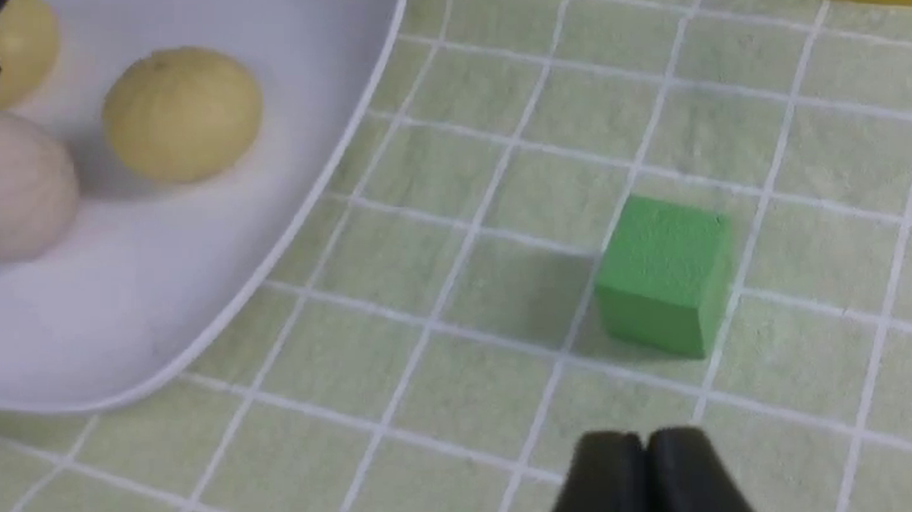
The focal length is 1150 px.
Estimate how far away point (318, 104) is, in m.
0.452
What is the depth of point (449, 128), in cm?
44.6
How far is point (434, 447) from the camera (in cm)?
37.2
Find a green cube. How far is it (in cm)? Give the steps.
Location: (667, 258)
Edges: (647, 346), (682, 207)
Apparent size = √((682 - 647)² + (346 - 207)²) = 143 px
Real size ≈ 4.7 cm
Depth = focal length · real size / apparent size = 1150 · 4.7 / 143 = 37.8 cm
